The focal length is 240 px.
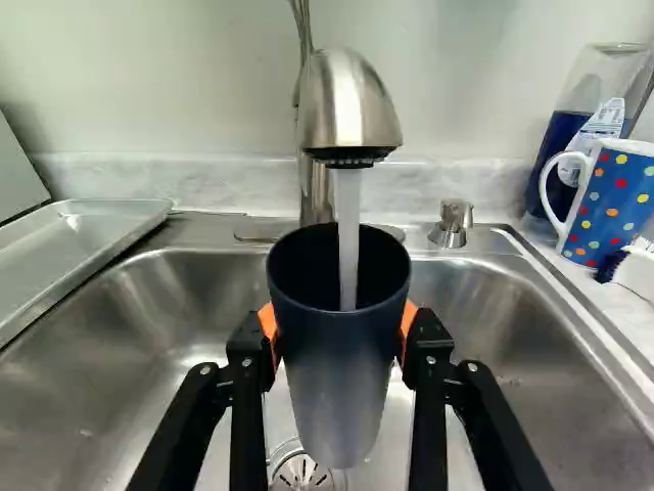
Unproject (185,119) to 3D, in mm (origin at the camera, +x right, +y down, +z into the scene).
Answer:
(-245, -220, 395)

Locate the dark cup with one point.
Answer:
(338, 349)

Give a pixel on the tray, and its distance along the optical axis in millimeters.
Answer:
(76, 250), 410 millimeters

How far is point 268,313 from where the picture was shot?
0.141 meters

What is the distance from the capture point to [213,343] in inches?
16.21

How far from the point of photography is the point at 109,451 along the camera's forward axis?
0.947 feet

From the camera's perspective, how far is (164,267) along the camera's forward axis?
353 millimetres

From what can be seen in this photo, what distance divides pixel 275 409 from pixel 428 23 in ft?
1.882

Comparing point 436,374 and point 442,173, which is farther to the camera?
point 442,173

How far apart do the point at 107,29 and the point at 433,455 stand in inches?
23.06

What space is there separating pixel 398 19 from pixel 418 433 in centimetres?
43.5

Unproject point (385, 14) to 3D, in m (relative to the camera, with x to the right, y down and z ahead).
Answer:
(0.064, -0.309, 0.310)

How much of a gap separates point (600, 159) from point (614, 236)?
0.090 m

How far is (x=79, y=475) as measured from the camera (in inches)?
9.96

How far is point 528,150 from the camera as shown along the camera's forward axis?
0.390 m

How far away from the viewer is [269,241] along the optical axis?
0.357 metres

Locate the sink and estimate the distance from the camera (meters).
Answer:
(134, 337), 0.332 meters

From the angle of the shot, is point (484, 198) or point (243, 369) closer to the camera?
point (243, 369)

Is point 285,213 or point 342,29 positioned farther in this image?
point 285,213

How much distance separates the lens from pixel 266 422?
34.9cm
